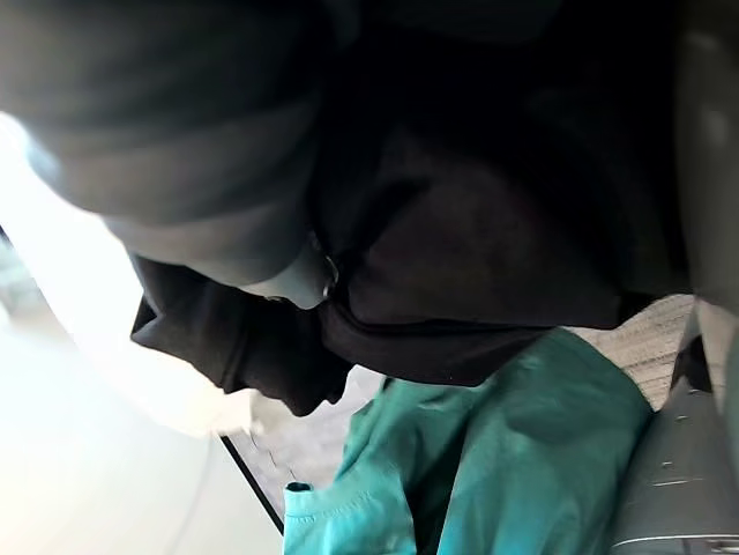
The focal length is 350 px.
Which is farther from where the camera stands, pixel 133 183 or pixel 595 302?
pixel 595 302

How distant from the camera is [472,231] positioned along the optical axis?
8.9 centimetres

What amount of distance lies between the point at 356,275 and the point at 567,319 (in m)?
0.08

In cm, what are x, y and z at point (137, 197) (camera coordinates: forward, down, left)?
(6.0, -1.6, 3.9)

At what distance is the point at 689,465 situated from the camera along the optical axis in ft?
0.52

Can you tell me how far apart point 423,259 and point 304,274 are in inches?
1.25

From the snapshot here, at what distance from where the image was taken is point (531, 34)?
0.08 meters

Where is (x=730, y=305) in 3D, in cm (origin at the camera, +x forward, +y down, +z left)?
(8.0, 0.4, -8.6)

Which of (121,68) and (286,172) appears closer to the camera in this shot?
(121,68)

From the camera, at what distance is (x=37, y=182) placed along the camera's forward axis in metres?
0.17

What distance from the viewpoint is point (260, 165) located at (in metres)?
0.06

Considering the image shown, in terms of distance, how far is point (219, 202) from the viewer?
6.5cm

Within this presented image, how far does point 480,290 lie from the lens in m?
0.10

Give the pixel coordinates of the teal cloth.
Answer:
(497,464)

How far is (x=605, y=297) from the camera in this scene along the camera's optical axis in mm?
113

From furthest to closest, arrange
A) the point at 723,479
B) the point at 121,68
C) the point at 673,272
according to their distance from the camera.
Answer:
the point at 723,479
the point at 673,272
the point at 121,68

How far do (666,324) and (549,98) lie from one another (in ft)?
2.35

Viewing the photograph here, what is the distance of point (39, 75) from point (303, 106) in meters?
0.04
